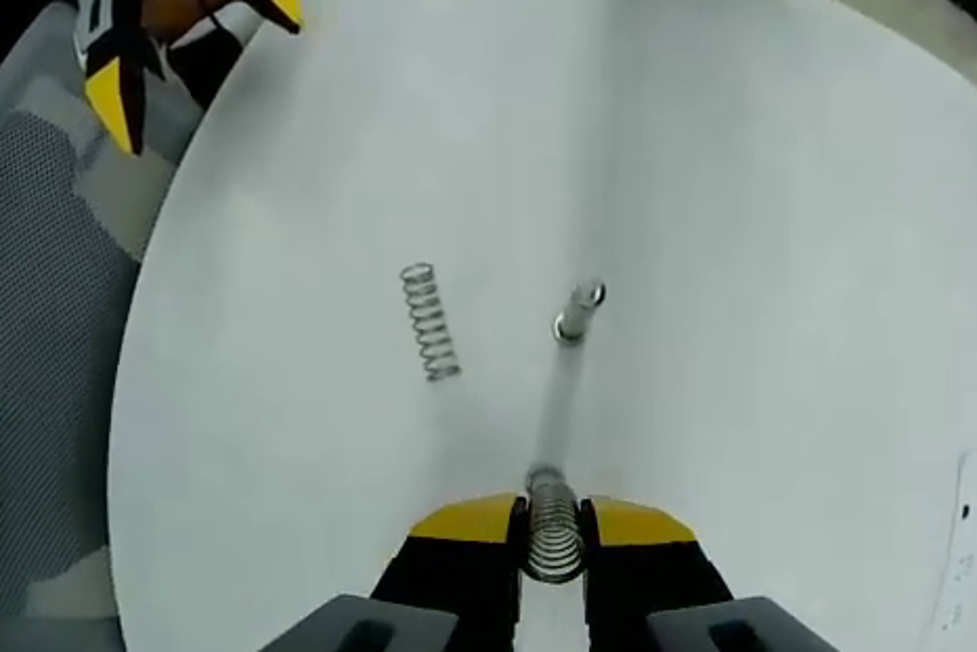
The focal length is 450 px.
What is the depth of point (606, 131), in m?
0.235
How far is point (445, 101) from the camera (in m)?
0.236
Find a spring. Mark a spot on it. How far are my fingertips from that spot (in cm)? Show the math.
Where the fingertips would meet: pixel (557, 510), depth ≈ 12.5 cm
Spring: pixel (416, 277), depth ≈ 20.6 cm
Forward = object depth - fingertip depth = 20.6 - 12.5 = 8.1 cm
Right of the fingertips ≈ -6.5 cm
Down from the fingertips ≈ -7.6 cm
Total distance = √(forward² + right² + down²) = √(8.1² + (-6.5)² + (-7.6)²) = 12.9 cm
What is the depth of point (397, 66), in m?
0.243
